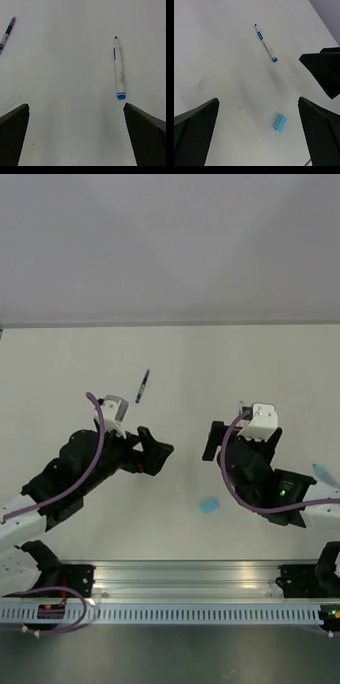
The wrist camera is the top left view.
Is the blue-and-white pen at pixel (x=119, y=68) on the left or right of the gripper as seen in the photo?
right

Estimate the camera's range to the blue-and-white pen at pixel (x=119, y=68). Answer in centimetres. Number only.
32.6

